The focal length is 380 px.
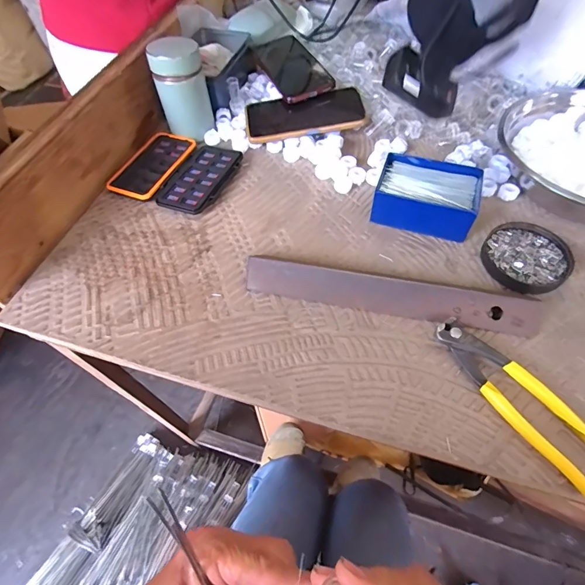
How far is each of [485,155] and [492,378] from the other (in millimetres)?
308

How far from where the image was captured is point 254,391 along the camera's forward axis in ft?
1.12

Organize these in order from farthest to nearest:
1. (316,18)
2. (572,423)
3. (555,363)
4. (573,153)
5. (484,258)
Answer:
(316,18)
(573,153)
(484,258)
(555,363)
(572,423)

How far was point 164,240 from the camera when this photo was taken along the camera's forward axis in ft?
1.48

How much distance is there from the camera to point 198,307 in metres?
0.40

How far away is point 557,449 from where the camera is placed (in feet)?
0.99

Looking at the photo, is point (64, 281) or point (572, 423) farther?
point (64, 281)

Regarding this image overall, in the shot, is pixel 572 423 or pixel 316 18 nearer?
pixel 572 423

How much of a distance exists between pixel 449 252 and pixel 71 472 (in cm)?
114.2

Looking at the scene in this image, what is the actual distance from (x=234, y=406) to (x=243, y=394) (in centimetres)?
81.1

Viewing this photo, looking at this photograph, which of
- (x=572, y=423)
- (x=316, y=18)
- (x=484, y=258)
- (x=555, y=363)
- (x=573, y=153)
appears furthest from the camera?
(x=316, y=18)

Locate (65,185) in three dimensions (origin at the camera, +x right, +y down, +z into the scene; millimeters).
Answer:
(-272, -128, 452)

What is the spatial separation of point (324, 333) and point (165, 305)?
0.558 ft

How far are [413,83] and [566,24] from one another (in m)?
0.24

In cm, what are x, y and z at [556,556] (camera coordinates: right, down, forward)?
(54.8, 54.8, 78.4)

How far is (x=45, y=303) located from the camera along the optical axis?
0.41 m

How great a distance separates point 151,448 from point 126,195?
694 mm

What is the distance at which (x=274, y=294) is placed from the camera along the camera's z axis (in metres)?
0.40

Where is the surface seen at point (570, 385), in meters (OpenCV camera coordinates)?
(0.245, 0.083, 0.334)

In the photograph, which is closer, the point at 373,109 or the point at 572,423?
the point at 572,423

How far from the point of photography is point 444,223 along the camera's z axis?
42.0cm

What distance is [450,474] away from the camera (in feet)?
3.05

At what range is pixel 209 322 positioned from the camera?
387mm
